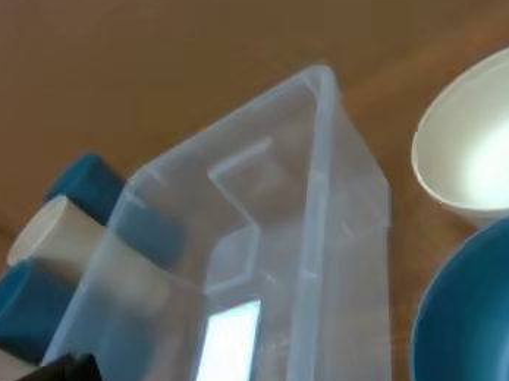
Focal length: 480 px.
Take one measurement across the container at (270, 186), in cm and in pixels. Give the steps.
Physical size ≈ 28.1 cm
Opposite edges: (87, 271), (386, 267)
Size in pixels = √((386 − 87)² + (271 − 267)²) = 299 px
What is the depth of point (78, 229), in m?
0.521
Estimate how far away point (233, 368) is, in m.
0.449
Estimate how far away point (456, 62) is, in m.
0.544
